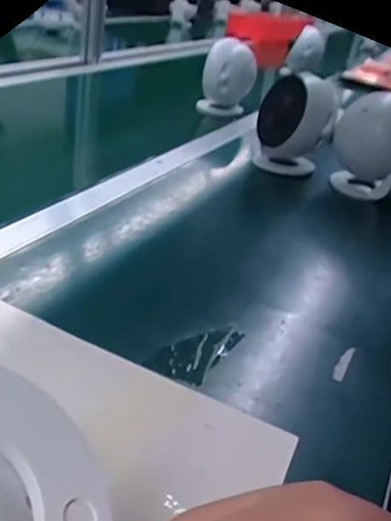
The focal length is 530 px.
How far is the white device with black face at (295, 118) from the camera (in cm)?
75.7
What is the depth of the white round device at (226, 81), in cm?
99.0
